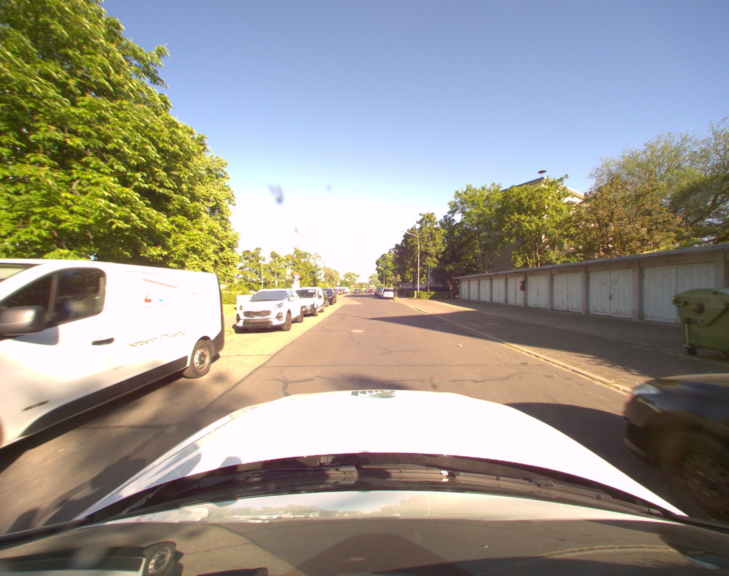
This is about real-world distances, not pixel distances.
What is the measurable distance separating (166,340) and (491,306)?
22434 mm

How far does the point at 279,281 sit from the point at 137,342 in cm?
5129

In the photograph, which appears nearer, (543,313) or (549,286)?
(543,313)

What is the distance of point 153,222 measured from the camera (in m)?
7.98

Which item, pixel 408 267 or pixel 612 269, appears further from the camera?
pixel 408 267

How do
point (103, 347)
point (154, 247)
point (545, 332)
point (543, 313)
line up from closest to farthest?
point (103, 347) → point (154, 247) → point (545, 332) → point (543, 313)

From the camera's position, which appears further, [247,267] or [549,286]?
[247,267]

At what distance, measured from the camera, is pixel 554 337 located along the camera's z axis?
27.1 feet

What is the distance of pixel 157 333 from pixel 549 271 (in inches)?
801

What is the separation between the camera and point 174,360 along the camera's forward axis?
4.26 m

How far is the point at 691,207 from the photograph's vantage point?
23.8 meters

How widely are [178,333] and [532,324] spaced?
467 inches

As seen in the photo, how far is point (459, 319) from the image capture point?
45.2 feet

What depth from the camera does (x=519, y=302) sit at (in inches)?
850

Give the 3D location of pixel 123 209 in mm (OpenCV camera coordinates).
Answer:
(-6107, -1890, 6781)

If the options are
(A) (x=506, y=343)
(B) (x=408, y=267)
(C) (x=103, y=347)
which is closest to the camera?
(C) (x=103, y=347)

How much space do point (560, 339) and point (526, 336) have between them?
90 cm

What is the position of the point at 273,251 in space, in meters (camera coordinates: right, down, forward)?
(-19.34, -6.97, 54.90)

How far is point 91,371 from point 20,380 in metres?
0.63

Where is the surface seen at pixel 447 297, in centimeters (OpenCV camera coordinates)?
(1040, 152, 3619)

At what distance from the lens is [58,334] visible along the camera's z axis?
2.66 meters

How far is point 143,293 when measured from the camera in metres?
3.71

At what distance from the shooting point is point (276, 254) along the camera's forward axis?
5429 centimetres
